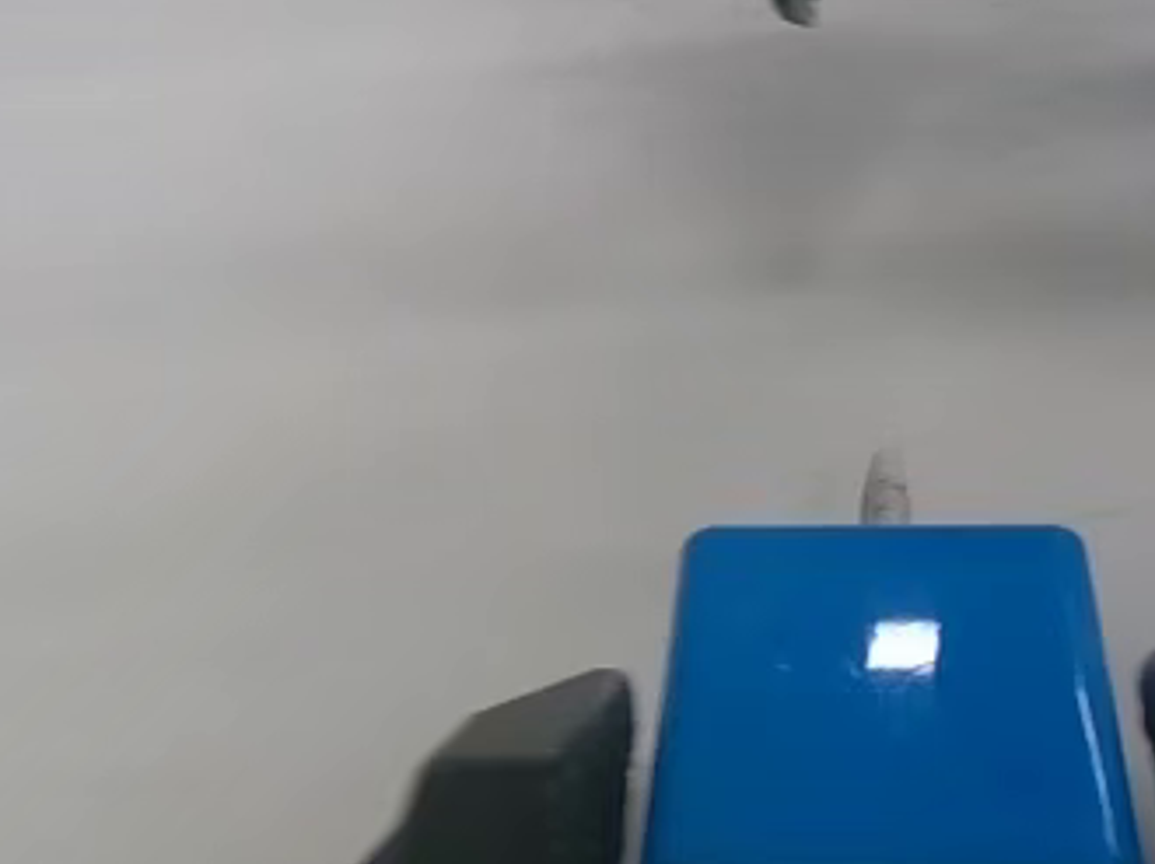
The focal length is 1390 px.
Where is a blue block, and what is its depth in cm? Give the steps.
Pixel: (887, 792)
Edges: (652, 811), (1132, 811)
Size in pixels = 1132 - 652 = 480 px
Actual size ~ 2.8 cm
Distance = focal length * actual size / size in pixels = 1390 * 2.8 / 480 = 8.1 cm
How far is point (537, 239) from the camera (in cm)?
16.9
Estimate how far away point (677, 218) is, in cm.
17.1
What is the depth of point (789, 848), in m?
0.081
